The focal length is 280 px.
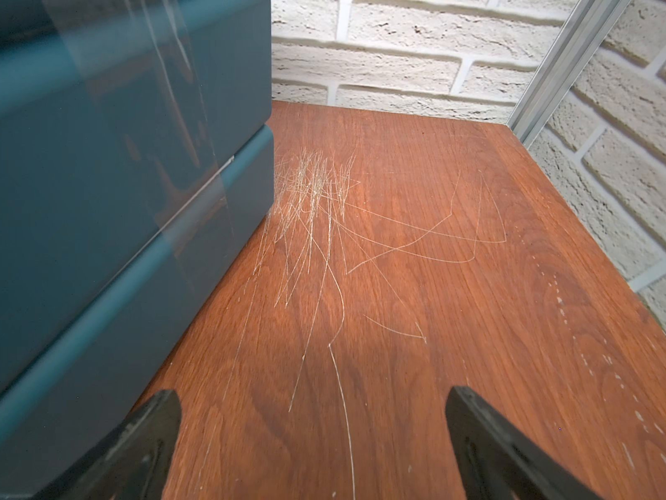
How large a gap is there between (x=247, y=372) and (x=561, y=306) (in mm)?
234

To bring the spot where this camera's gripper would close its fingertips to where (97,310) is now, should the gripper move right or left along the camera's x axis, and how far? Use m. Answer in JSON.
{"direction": "left", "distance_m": 0.091}

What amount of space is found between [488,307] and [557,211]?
0.535 feet

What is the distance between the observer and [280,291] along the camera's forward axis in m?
0.198

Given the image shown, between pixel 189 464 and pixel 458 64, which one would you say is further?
pixel 458 64

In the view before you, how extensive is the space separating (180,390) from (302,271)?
104 mm

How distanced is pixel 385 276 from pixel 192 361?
0.142m

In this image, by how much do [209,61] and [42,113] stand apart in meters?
0.066

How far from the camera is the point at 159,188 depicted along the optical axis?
11.2 centimetres

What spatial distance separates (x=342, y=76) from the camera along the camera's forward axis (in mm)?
380

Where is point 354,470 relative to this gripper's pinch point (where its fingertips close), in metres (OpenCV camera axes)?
(0.015, 0.052, 0.045)

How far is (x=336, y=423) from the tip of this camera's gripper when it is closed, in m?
0.068

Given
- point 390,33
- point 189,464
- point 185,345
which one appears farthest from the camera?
point 390,33

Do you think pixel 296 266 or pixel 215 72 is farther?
pixel 296 266

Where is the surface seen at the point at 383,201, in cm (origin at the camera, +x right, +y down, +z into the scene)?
(4.8, -4.4, 27.5)

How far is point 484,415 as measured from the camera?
0.085 meters

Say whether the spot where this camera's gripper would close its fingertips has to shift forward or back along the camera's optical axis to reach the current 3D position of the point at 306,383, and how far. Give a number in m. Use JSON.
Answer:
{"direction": "forward", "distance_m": 0.067}

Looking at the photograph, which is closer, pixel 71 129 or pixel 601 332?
pixel 71 129

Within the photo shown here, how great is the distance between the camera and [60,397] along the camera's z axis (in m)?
0.104

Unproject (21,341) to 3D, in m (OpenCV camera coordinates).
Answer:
(-0.102, 0.028, 0.085)

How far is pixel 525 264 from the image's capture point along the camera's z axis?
0.247 metres

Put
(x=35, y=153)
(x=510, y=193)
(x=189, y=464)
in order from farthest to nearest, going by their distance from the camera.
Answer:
(x=510, y=193) > (x=189, y=464) > (x=35, y=153)

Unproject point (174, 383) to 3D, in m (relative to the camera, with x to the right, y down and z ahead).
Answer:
(-0.090, 0.070, 0.154)

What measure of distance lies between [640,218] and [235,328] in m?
0.392

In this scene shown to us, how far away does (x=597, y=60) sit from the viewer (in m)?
0.343

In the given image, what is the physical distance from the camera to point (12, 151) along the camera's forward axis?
0.216 feet

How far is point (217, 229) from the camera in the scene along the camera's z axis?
16.8cm
